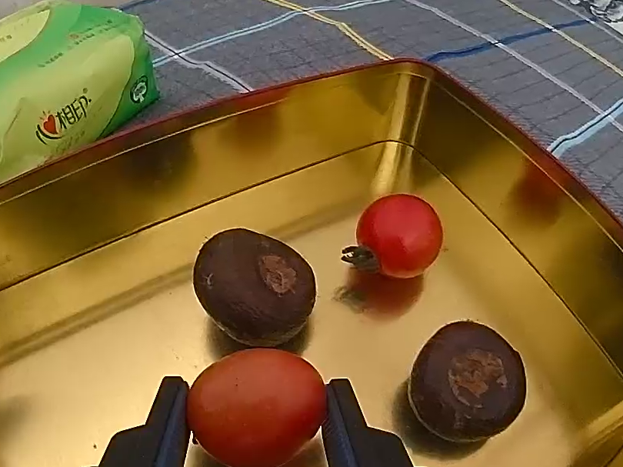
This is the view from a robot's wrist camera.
(1) The dark brown fruit at (467,379) is fixed in place; which horizontal direction should the red tomato at (258,404) be shifted to reach it?
[a] right [b] left
Solution: [a] right
(2) Does the red tomato at (258,404) span more than 3 inches in width?
[a] No [b] Yes
Solution: [a] No
